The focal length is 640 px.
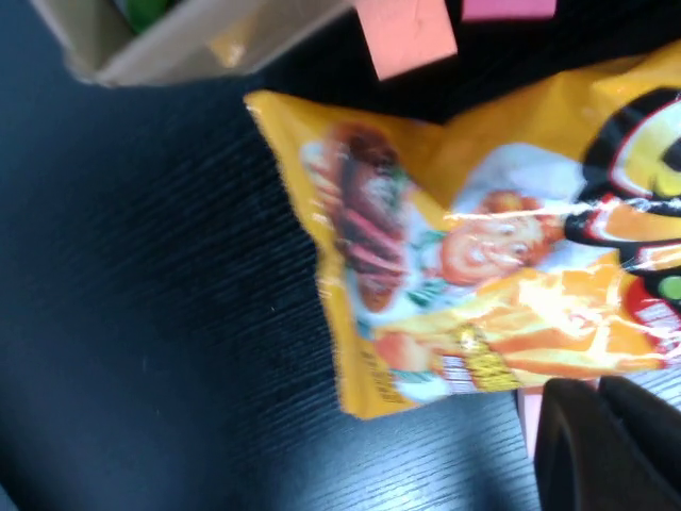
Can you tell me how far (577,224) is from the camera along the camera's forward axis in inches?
8.39

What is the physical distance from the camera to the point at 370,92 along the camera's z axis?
12.64 inches

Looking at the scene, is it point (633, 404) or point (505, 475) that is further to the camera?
point (505, 475)

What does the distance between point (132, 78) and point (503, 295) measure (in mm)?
144

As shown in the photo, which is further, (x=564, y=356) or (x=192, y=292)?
(x=192, y=292)

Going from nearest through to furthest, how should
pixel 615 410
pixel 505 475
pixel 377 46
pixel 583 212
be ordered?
pixel 615 410
pixel 583 212
pixel 377 46
pixel 505 475

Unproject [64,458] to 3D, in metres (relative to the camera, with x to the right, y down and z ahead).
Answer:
(-0.172, 0.123, 0.410)

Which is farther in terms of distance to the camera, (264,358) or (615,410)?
(264,358)

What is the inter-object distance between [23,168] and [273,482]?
23.3 cm

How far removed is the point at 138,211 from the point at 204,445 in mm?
146

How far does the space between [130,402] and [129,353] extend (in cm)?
3.2

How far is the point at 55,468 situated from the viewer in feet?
1.356

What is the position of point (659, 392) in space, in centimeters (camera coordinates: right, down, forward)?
(16.8, 6.7, 33.7)

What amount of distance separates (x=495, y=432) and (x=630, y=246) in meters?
0.175

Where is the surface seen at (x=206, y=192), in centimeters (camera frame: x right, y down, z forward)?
(-7.0, -3.9, 35.0)

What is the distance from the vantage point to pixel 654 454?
0.089 metres

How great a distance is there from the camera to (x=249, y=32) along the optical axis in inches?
9.02

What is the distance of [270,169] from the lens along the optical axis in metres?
0.341

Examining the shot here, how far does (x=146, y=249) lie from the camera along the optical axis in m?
0.365

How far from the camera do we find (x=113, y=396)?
393mm

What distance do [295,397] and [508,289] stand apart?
0.180 metres

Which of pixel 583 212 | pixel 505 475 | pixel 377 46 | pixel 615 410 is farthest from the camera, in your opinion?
pixel 505 475

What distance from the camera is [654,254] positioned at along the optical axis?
0.698 ft
